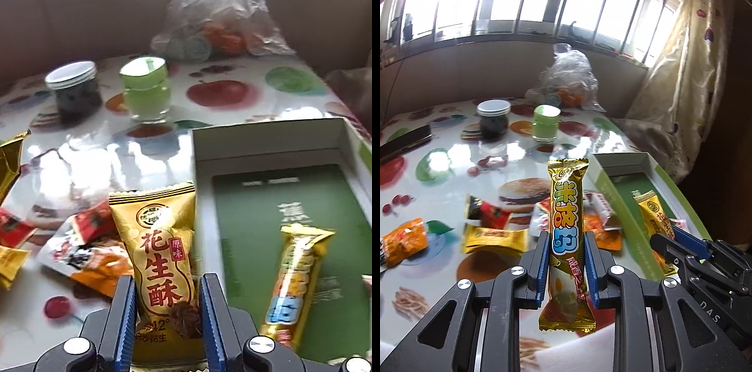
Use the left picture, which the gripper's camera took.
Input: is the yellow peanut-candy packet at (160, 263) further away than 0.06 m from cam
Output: yes
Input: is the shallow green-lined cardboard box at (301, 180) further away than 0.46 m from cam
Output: no
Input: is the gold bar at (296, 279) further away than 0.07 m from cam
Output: yes
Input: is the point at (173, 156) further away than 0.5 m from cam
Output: no
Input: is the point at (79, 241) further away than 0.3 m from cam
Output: no
